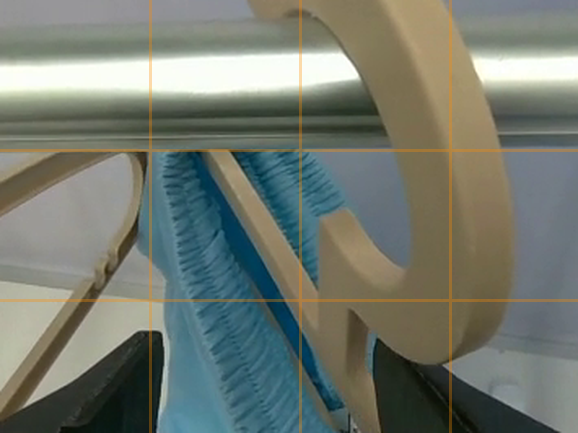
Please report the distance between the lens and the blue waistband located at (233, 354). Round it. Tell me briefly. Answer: The depth is 0.22 meters.
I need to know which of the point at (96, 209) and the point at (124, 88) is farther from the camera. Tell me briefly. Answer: The point at (96, 209) lies farther out.
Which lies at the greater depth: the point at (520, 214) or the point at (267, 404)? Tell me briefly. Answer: The point at (520, 214), by depth.
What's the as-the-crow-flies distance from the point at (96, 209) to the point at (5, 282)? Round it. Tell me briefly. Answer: My estimate is 0.19 meters.
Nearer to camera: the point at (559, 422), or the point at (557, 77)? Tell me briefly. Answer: The point at (557, 77), I think.
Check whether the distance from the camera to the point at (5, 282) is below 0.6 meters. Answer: No
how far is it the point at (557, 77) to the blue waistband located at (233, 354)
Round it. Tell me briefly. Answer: Close to 0.16 meters.
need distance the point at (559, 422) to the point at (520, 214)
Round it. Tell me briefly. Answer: About 0.21 meters apart.
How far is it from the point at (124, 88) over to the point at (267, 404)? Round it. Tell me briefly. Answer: ~0.15 meters
